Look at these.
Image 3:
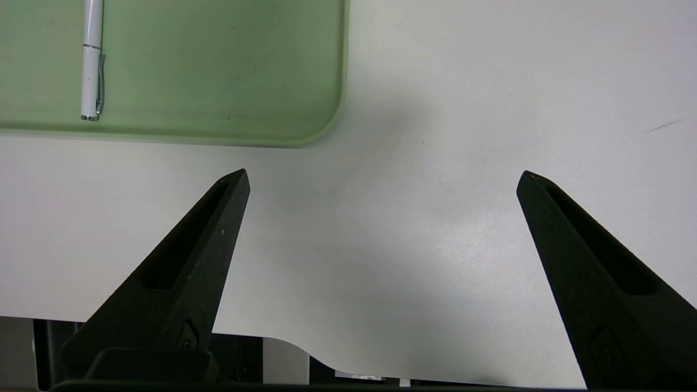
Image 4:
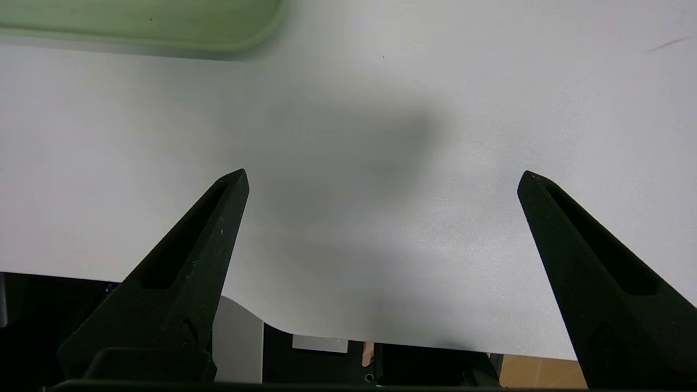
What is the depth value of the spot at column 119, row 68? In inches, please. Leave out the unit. 8.0
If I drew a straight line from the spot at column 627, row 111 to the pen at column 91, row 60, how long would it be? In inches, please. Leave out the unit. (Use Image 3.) 13.8
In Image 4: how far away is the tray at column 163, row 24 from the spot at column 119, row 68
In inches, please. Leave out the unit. 1.5
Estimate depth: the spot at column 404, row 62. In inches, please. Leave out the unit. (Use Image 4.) 7.8
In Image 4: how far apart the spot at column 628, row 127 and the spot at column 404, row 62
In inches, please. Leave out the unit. 5.2
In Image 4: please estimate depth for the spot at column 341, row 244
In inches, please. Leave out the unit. 8.5
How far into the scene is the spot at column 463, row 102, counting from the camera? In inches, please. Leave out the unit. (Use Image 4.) 7.9
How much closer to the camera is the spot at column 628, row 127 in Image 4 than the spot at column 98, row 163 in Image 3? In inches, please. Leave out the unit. 2.0
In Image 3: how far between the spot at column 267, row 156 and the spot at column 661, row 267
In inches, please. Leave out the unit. 10.8
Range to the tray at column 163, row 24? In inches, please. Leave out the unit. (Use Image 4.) 7.7
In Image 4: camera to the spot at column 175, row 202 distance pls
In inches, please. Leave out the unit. 8.4
